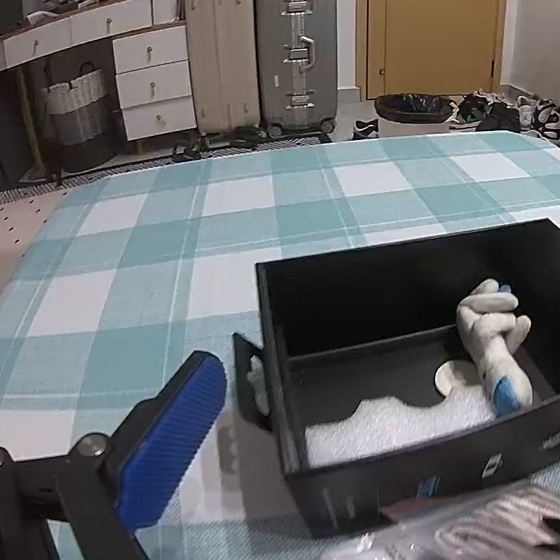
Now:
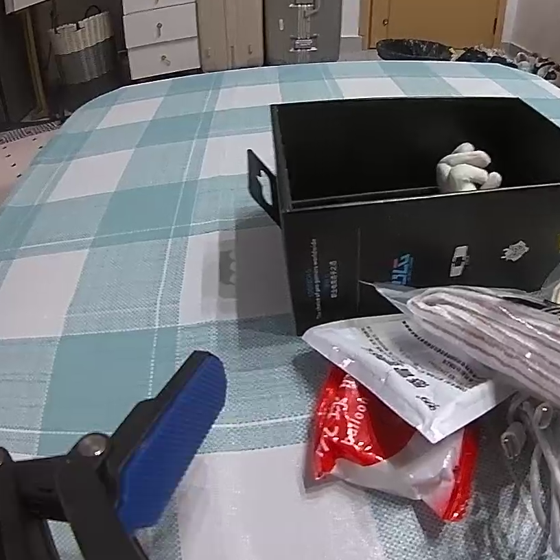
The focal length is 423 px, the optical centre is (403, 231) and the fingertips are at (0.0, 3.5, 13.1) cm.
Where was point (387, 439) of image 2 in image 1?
out of view
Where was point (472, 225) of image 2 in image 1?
[507, 437]
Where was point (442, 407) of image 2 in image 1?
out of view
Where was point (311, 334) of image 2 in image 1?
out of view
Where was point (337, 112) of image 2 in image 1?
[338, 264]
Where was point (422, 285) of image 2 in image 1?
[451, 495]
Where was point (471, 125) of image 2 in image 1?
[494, 255]
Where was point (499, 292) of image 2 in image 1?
[537, 503]
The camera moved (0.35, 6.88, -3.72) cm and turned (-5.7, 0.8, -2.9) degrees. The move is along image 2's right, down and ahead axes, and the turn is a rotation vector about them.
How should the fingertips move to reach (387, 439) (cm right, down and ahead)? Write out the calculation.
Match in image 1: out of view, so can't triangulate
Estimated depth ≈ 13.9 cm
Right of the camera ≈ -0.6 cm
Down from the camera ≈ 7.5 cm
Offset = (right, down, depth) - fingertips = (-0.6, 7.5, 13.9) - (0.0, 3.5, 13.1) = (-0.6, 4.0, 0.8) cm
Between the fingers? no
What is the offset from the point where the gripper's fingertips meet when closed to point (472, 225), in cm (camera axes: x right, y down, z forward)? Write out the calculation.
Match in image 1: (507, 437)
Lens distortion: too large to triangulate
Estimated depth ≈ 18.8 cm
Right of the camera = (x - centre x) × depth / focal length = (472 - 403) × 18.8 / 423 = 3.1 cm
Down from the camera = (y - centre y) × depth / focal length = (225 - 231) × 18.8 / 423 = -0.3 cm
Offset = (right, down, depth) - fingertips = (3.1, -0.3, 18.8) - (0.0, 3.5, 13.1) = (3.1, -3.8, 5.7) cm
Between the fingers? no
